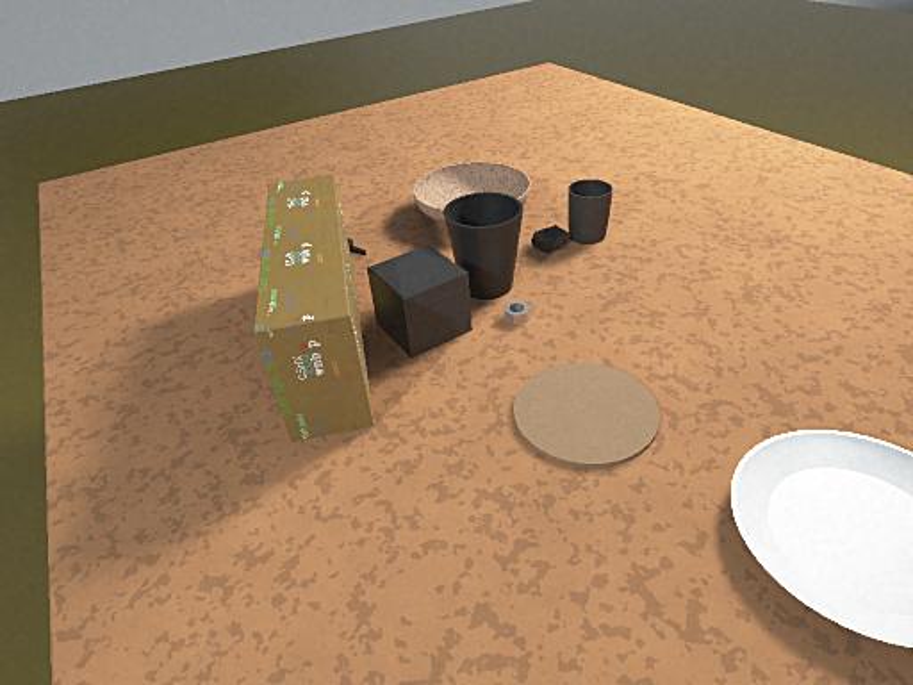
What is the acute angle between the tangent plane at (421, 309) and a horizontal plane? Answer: 90°
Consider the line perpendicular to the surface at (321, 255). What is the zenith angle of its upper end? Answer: 0°
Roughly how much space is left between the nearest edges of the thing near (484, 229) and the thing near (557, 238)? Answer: 4.8 cm
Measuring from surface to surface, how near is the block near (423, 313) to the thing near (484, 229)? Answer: 1.9 cm
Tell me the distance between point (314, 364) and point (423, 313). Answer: 10.8 cm
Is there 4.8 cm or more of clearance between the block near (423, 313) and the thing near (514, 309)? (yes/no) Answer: no
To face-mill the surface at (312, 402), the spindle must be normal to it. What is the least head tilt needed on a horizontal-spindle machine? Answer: 0°
